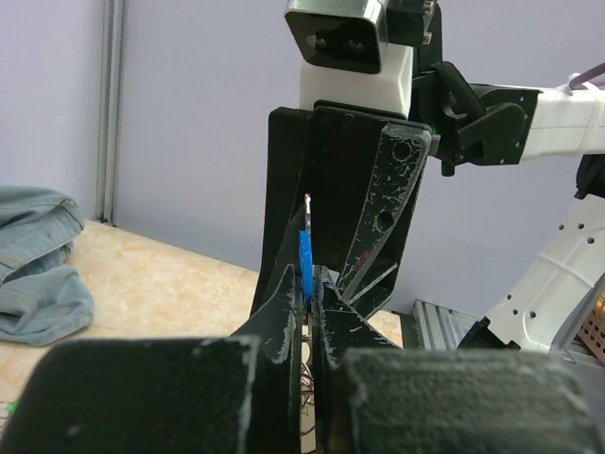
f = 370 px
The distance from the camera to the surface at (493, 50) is 0.615 m.
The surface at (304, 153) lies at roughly 0.181 m from the camera.
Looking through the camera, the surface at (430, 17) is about 0.153 m away.
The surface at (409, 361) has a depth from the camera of 0.033 m.
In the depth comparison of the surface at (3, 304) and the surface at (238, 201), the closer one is the surface at (3, 304).
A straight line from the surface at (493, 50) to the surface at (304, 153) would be 0.597 m long.
